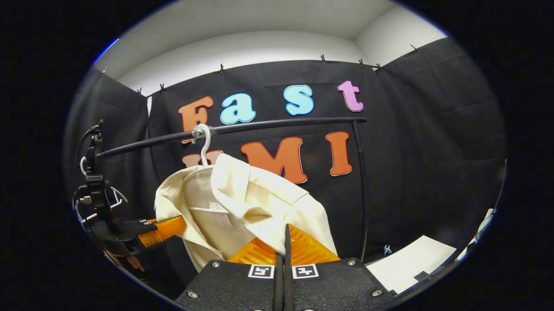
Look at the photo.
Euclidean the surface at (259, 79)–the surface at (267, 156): 635 mm
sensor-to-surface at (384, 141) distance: 915 mm
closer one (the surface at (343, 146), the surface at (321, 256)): The surface at (321, 256)
